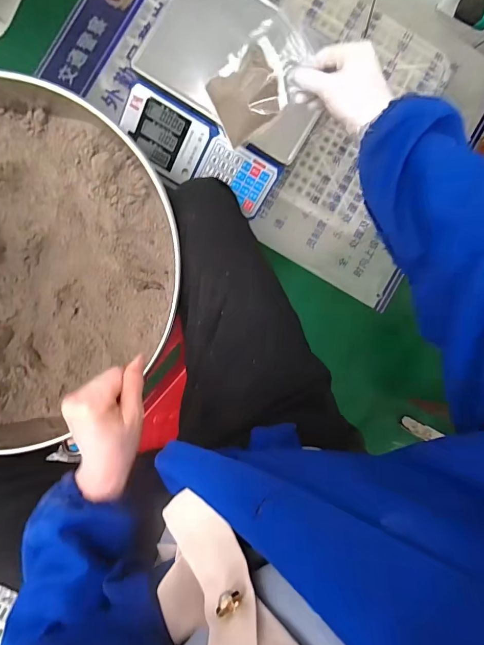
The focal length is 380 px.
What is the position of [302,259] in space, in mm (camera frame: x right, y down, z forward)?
(117, -125, 755)

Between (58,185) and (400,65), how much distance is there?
73.6cm

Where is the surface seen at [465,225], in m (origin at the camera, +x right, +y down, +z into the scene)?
(0.199, -0.088, 0.352)

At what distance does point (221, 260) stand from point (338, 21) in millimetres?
624

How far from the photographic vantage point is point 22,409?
2.072 ft

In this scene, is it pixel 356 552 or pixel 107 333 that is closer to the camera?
pixel 356 552

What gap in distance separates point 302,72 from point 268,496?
18.04 inches

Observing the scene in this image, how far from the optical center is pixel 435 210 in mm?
375

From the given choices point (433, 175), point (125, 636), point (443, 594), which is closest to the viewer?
point (443, 594)

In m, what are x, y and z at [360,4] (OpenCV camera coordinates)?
(0.236, -0.641, 0.770)

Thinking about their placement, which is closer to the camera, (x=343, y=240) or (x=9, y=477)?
(x=9, y=477)

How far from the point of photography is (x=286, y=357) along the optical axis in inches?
19.92

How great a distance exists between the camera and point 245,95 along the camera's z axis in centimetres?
50.5

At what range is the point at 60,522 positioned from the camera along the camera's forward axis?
0.34 meters

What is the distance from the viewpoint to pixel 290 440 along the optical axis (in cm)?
40.2

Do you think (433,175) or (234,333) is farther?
(234,333)

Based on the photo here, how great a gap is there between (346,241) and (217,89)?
0.38 m

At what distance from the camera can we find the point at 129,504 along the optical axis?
400mm

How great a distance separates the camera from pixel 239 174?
665 mm

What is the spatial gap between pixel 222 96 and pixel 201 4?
22.7cm

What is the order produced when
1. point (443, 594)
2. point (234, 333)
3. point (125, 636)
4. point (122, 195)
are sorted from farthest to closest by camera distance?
point (122, 195) > point (234, 333) > point (125, 636) > point (443, 594)

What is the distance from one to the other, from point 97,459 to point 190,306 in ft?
0.79

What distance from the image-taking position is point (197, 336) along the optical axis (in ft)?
1.73
